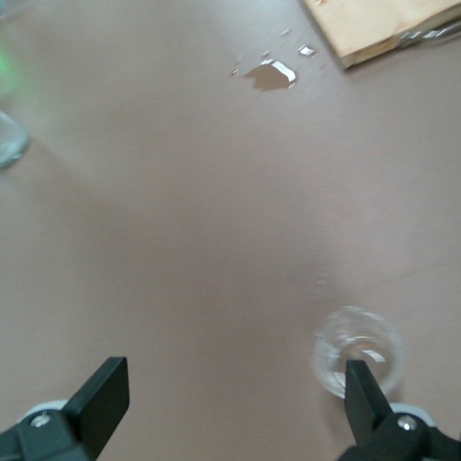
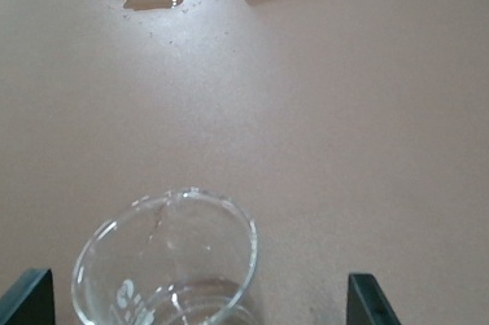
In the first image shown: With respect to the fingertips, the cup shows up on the right side of the frame.
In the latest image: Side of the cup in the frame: left.
